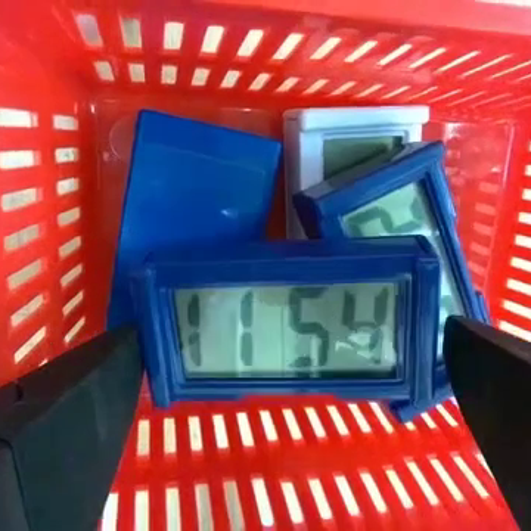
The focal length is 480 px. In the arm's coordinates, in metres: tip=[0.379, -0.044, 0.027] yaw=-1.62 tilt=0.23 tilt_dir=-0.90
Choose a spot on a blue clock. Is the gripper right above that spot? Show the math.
Blue clock: pixel (285, 328)
Spot straight below the gripper: (306, 343)
Error right in the image ≈ -0.006 m
Error up in the image ≈ 0.006 m
Image right, in the arm's axes = (cos(yaw), sin(yaw)) = (cos(-1.62), sin(-1.62)) = (-0.049, -0.999)
Image up, in the arm's axes = (-sin(yaw), cos(yaw)) = (0.999, -0.049)
Move = error right × image right + error up × image up = -0.006 × (-0.049, -0.999) + 0.006 × (0.999, -0.049) = (0.006, 0.006) m
New position = tip + move = (0.379, -0.044) + (0.006, 0.006) = (0.385, -0.038) m
Length of the move = √(0.006² + 0.006²) = 0.008 m
Lined up (within 0.02 m)? 0.008 < 0.02, so yes
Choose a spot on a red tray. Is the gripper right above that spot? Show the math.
Red tray: pixel (14, 221)
Spot straight below the gripper: (306, 343)
Error right in the image ≈ -0.057 m
Error up in the image ≈ 0.030 m
Image right, in the arm's axes = (cos(yaw), sin(yaw)) = (cos(-1.62), sin(-1.62)) = (-0.049, -0.999)
Image up, in the arm's axes = (-sin(yaw), cos(yaw)) = (0.999, -0.049)
Move = error right × image right + error up × image up = -0.057 × (-0.049, -0.999) + 0.030 × (0.999, -0.049) = (0.033, 0.055) m
New position = tip + move = (0.379, -0.044) + (0.033, 0.055) = (0.412, 0.011) m
Length of the move = √(0.033² + 0.055²) = 0.064 m
Lined up (within 0.02 m)? 0.064 ≥ 0.02, so no
